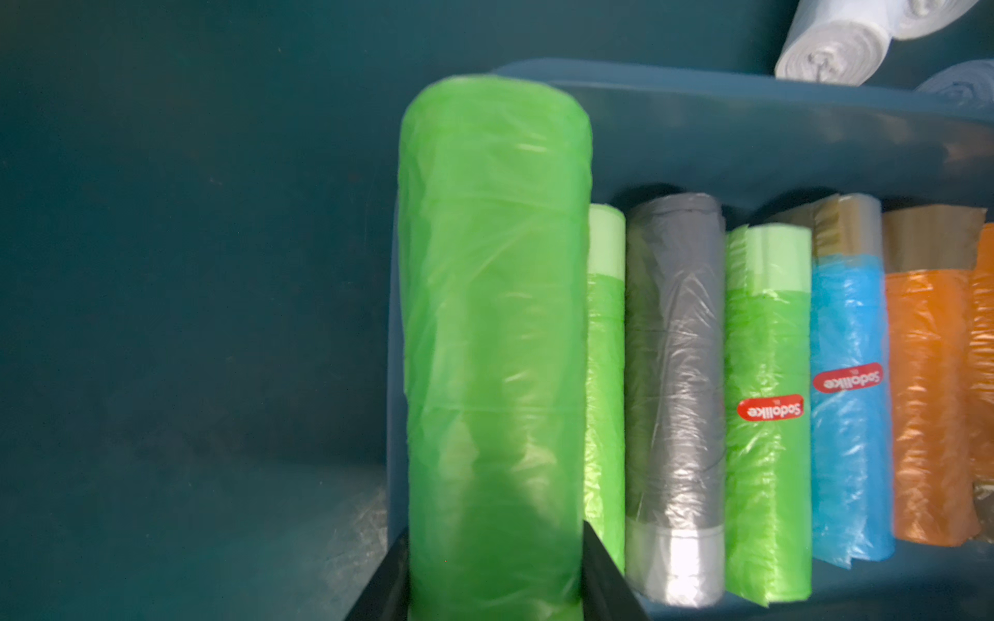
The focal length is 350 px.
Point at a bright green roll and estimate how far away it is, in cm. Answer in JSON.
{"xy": [495, 322], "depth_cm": 7.0}
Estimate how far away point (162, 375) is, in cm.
15.4
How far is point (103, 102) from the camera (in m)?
0.153
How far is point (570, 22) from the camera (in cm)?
18.4
